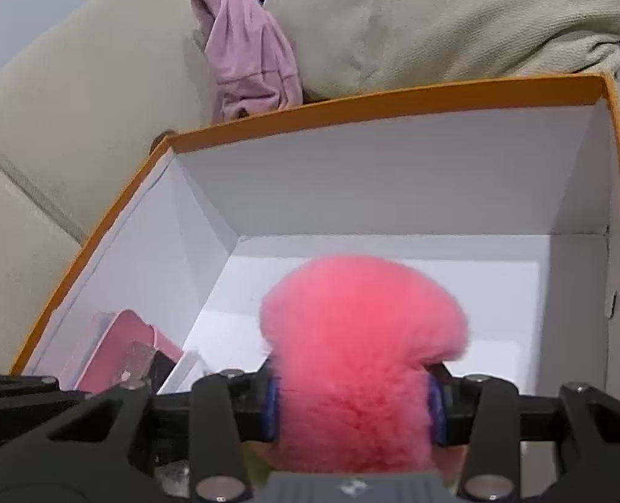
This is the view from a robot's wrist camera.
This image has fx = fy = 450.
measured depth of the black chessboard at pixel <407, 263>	black chessboard not found
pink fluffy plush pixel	<358, 343>
